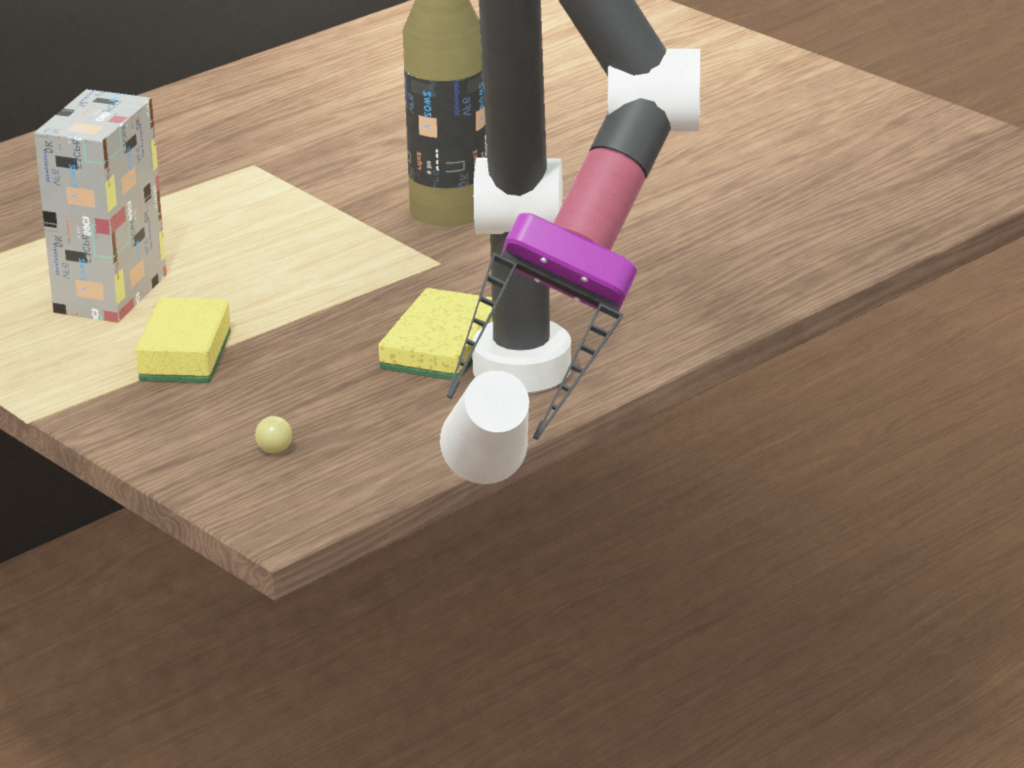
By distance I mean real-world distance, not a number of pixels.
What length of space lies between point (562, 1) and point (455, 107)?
1.634 ft

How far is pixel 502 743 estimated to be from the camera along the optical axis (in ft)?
10.198

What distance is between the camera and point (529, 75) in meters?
2.362

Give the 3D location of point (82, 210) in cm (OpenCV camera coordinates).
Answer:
(-38.0, -15.3, 260.8)

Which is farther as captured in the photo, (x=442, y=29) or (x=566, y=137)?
(x=566, y=137)

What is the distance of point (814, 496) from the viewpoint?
11.606 ft

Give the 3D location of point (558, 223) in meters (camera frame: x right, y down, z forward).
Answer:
(0.036, -0.123, 2.254)

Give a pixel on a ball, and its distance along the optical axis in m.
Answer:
(273, 434), 2.425 m

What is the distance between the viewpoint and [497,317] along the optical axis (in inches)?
99.01

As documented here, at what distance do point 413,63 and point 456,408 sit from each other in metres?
0.636

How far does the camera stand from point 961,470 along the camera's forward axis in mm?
3584

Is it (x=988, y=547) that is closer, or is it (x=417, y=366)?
(x=417, y=366)

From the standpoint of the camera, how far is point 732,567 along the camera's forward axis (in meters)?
3.402

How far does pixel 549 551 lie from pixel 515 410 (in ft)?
4.227

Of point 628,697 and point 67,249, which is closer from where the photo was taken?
point 67,249

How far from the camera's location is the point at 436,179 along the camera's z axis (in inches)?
110.02

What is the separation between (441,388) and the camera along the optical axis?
2.536m

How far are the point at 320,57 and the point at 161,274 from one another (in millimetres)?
545
